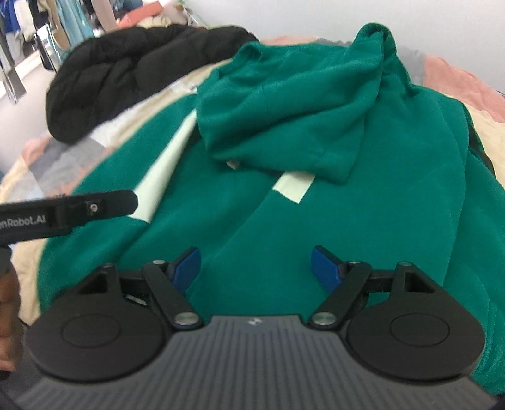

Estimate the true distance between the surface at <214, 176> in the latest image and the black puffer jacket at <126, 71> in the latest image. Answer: 47.0 centimeters
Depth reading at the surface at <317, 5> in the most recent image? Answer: 102.9 centimeters
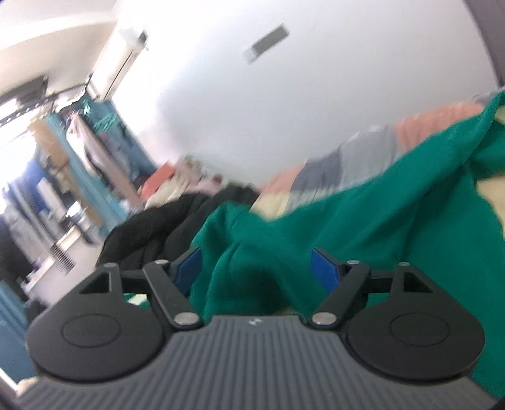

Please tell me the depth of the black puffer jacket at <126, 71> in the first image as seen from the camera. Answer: 46.3 centimeters
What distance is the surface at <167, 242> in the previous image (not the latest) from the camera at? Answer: 19.7 centimeters
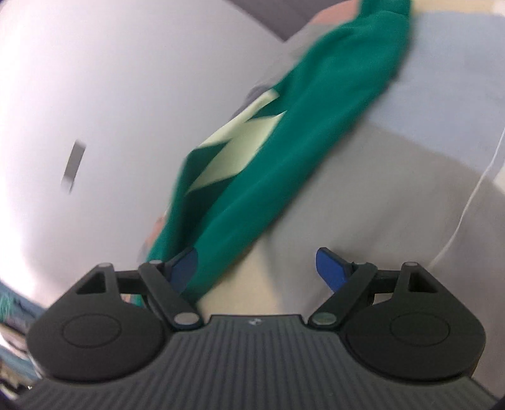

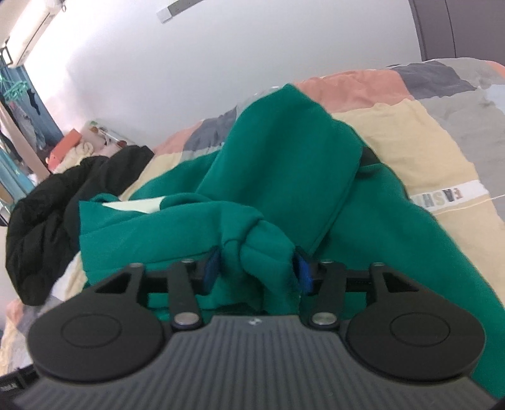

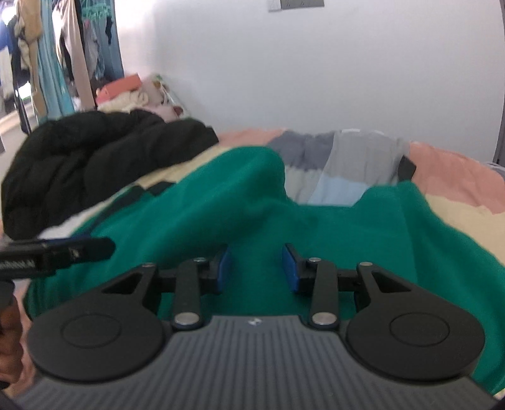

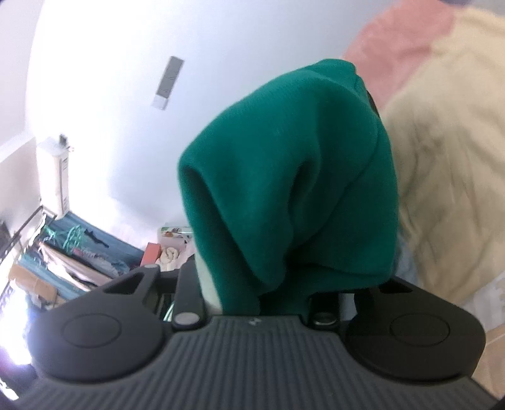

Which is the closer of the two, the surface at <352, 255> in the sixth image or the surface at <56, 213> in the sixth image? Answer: the surface at <352, 255> in the sixth image
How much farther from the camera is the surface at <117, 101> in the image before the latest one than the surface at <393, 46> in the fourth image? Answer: 37.3 centimeters
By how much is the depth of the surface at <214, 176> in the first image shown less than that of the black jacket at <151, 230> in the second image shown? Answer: 52.7 centimeters
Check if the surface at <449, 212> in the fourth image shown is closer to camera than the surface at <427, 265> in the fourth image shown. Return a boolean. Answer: false
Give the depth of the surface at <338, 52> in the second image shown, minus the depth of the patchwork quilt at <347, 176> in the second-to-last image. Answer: 82.5 centimeters
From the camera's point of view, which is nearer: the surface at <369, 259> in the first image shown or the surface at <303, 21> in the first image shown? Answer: the surface at <369, 259> in the first image shown
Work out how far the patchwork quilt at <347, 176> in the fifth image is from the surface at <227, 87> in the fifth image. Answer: 129.0 centimeters
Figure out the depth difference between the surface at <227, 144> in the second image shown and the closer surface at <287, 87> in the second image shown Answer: 44.8 centimeters
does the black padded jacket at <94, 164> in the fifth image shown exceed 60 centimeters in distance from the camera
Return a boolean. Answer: false
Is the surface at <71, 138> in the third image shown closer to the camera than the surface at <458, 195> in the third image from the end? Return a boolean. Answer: false
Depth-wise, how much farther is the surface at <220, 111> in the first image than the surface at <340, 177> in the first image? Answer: 3.4 centimeters
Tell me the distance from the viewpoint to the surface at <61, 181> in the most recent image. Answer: 151.6 centimeters
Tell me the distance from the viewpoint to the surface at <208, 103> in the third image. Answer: 121.9 centimeters
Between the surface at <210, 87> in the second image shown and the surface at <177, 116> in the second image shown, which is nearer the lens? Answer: the surface at <210, 87> in the second image shown
